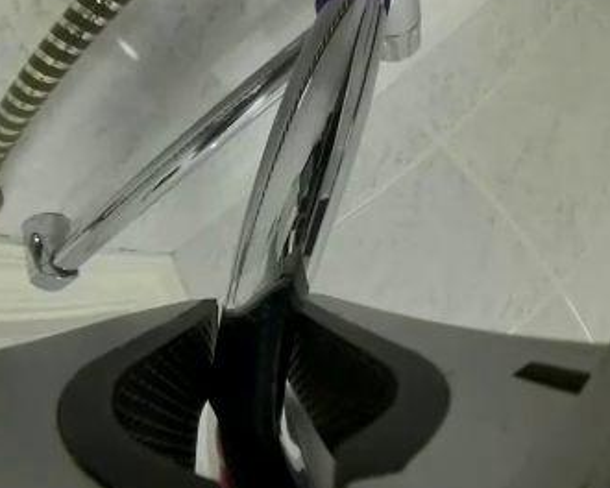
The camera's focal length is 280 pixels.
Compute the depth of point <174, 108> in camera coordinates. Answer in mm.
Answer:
roughly 165mm
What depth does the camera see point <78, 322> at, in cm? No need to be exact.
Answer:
roughly 26cm
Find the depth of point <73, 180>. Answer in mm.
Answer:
roughly 163mm
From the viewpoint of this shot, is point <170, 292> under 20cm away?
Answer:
no
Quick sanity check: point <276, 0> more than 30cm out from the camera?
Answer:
no
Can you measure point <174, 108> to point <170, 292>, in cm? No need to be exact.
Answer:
roughly 29cm
